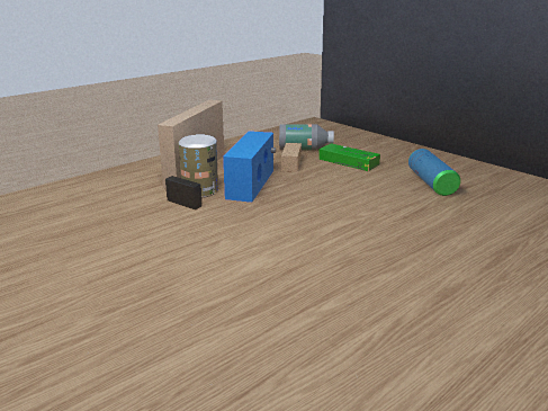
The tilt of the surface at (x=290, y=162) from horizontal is 90°.
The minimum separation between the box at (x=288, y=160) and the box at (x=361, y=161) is 41 millimeters.
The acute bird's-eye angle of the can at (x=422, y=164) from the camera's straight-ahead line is 7°.
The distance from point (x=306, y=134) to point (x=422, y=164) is 290 millimeters.
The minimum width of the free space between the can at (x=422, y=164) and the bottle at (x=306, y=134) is 197 millimeters.
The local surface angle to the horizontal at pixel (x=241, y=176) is 90°.
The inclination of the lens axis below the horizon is 25°.
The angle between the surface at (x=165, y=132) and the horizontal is 89°.
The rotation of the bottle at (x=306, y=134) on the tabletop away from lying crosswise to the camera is 4°.
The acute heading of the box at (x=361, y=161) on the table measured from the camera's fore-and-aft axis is 52°.
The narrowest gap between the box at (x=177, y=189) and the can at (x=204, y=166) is 16 millimeters.
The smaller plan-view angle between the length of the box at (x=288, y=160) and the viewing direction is 8°.
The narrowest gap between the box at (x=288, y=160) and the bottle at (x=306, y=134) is 30 millimeters.
